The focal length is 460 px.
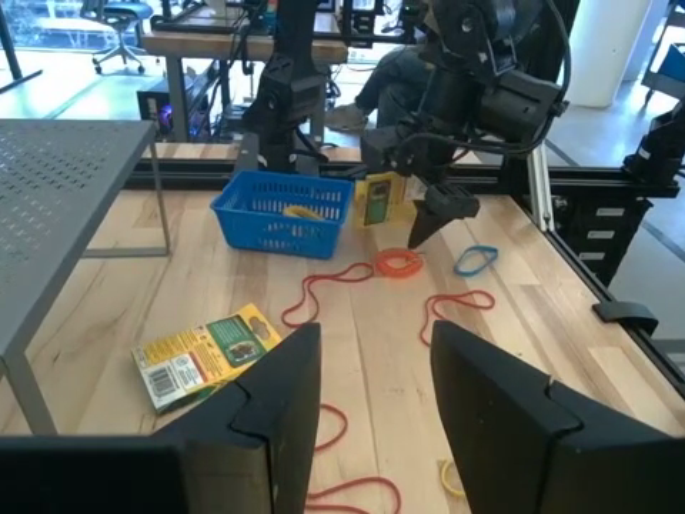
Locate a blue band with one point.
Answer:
[478, 257]

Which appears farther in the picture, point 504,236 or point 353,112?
point 353,112

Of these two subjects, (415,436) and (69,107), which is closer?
(415,436)

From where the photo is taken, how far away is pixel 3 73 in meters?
3.619

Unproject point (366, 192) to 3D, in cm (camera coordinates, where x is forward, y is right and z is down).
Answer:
(58.3, 3.0, -8.2)

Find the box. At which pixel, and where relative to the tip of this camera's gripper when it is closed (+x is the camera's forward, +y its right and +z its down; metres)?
(378, 197), offset (0.477, 0.036, -0.095)

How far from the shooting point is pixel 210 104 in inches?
95.29

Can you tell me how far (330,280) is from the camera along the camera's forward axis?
0.511 m

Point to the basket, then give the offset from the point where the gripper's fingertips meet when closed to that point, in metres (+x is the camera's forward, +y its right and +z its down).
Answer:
(283, 213), offset (0.457, -0.082, -0.073)

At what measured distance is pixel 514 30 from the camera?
48.9cm

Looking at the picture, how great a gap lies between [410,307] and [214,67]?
2.416m

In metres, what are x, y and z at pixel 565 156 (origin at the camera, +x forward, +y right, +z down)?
(3.049, 1.474, -0.664)

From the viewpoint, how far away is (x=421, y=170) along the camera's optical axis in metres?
0.523

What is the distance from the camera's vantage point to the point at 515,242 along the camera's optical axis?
1.980 feet

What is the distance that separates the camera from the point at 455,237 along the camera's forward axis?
605mm

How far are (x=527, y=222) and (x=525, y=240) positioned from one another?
2.15 inches

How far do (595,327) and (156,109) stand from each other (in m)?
2.347

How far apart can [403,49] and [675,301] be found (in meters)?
1.613

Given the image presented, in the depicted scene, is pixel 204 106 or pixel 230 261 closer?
pixel 230 261

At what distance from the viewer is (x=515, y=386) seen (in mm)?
72
